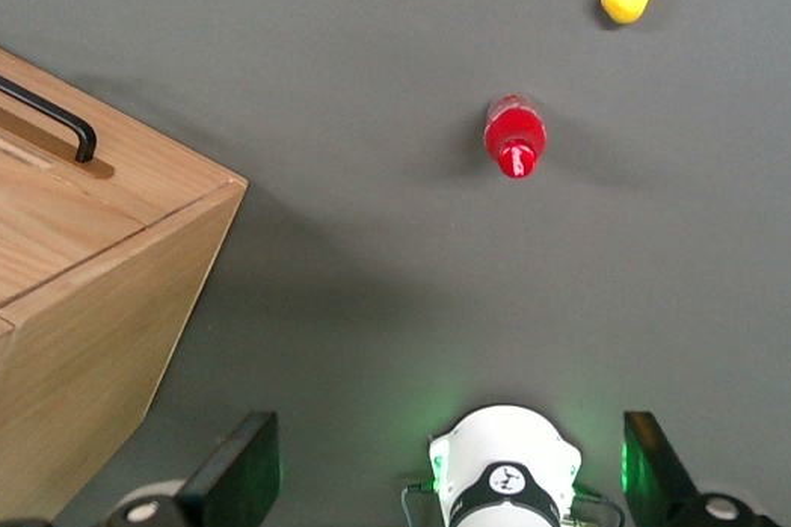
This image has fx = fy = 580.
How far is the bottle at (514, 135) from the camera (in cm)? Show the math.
True size ≈ 4.8 cm
Edge pixels: (485, 135), (545, 135)
Size in the image = 545 - 485 = 60 px
Distance = focal length * true size / size in the image = 580 * 4.8 / 60 = 46.4 cm
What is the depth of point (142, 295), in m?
0.481
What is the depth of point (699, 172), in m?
0.607
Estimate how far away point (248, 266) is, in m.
0.657
